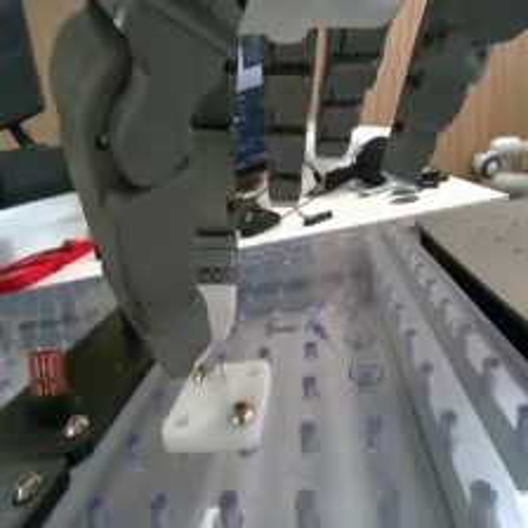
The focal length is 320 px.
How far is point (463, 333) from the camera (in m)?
0.15
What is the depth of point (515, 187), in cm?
206.1
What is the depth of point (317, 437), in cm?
11.8
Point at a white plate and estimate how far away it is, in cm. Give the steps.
Position in the image: (206, 434)
Endpoints: (215, 364), (215, 451)
Span in the image = 451 - 364 = 87 px
True span ~ 3.5 cm
Depth = focal length * true span / span in the image = 320 * 3.5 / 87 = 12.9 cm
